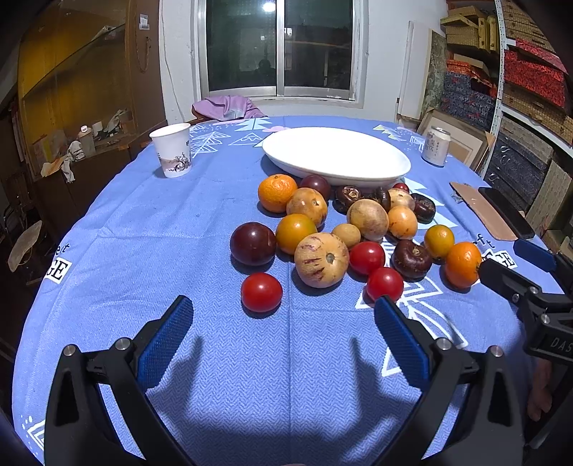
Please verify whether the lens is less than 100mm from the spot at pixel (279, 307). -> no
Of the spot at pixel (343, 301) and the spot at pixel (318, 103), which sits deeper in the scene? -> spot at pixel (318, 103)
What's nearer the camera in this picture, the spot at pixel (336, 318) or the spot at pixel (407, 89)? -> spot at pixel (336, 318)
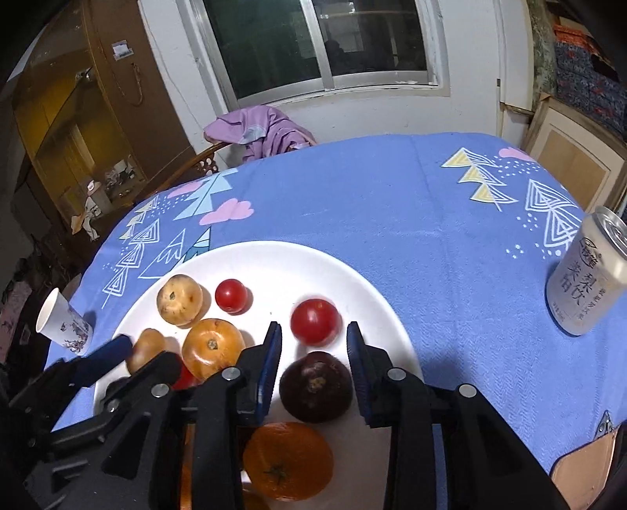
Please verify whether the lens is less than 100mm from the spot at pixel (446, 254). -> no
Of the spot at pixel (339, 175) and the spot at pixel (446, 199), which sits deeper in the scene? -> spot at pixel (339, 175)
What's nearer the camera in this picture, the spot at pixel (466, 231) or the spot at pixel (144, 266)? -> spot at pixel (466, 231)
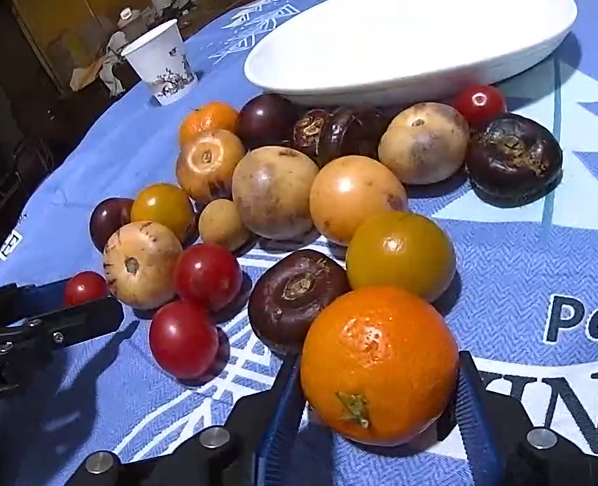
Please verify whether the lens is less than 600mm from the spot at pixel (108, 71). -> no
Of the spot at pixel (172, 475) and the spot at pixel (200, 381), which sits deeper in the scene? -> spot at pixel (200, 381)
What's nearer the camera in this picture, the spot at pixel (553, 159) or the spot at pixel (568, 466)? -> spot at pixel (568, 466)
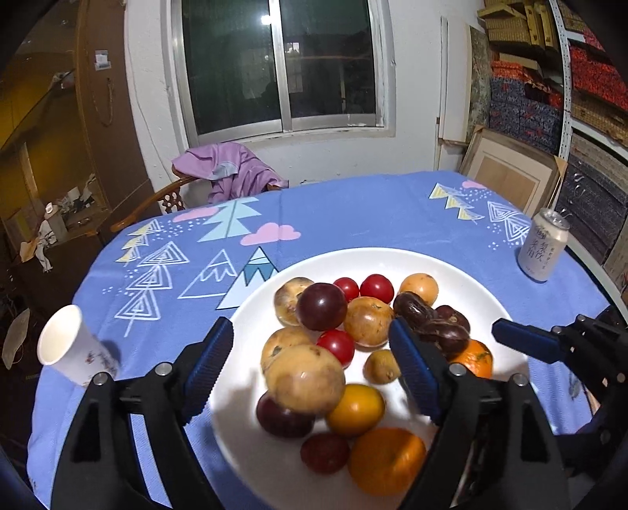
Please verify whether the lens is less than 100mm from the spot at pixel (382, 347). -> no
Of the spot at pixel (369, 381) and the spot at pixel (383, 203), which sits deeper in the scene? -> spot at pixel (383, 203)
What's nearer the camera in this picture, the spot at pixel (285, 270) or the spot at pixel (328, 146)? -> spot at pixel (285, 270)
